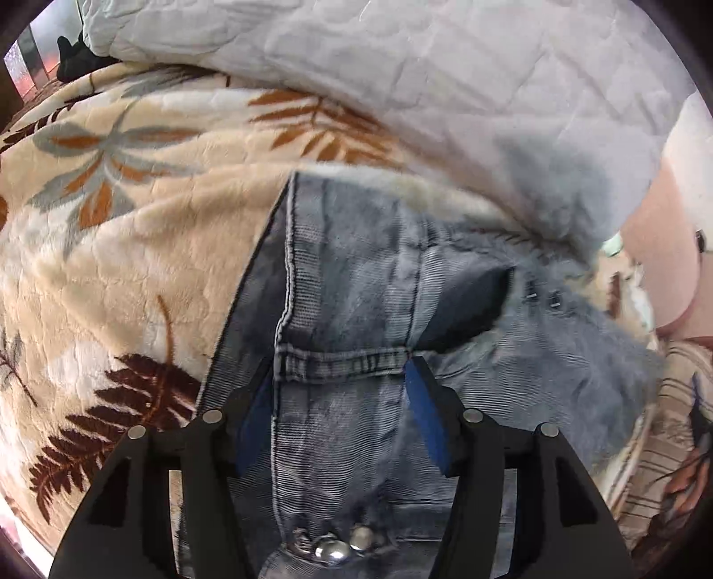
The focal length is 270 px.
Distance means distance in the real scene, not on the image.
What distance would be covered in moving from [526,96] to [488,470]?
19.7 cm

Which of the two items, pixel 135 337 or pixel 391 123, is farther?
pixel 391 123

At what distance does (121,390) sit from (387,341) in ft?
0.47

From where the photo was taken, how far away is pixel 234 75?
152 millimetres

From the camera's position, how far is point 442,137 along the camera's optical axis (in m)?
0.16

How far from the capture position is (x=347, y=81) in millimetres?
146

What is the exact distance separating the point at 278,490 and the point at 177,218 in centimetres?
15.0

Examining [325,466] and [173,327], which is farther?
[173,327]

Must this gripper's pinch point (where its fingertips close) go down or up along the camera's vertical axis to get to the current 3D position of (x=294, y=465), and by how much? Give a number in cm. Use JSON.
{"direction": "down", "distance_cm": 3.6}

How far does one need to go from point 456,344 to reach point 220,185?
6.31 inches

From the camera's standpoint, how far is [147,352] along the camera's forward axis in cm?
11.5

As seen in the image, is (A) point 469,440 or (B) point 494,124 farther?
(B) point 494,124

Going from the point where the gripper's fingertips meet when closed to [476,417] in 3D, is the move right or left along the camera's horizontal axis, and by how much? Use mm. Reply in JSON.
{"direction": "right", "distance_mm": 41}

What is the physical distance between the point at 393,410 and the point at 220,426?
0.08 meters

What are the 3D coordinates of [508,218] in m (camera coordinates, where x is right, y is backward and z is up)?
(0.139, -0.195, 0.062)

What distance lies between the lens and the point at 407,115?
15.7 cm

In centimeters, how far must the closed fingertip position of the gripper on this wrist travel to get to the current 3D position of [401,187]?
12.0

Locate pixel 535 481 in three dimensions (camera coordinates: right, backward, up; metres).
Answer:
(0.052, -0.046, -0.051)

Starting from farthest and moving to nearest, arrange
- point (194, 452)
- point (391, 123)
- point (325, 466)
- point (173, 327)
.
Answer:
1. point (391, 123)
2. point (173, 327)
3. point (325, 466)
4. point (194, 452)

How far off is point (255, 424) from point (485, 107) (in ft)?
0.67

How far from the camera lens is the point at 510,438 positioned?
0.208 feet

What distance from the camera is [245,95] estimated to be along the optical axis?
15.5cm

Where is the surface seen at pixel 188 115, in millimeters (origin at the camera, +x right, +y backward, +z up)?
(-113, -146, 129)

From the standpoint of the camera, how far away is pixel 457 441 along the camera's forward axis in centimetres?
6.6

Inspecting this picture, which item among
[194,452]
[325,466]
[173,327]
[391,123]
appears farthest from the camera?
[391,123]

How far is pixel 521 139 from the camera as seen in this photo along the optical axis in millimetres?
132

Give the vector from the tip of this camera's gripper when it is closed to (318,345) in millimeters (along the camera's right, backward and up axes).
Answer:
(-9, 26, 14)
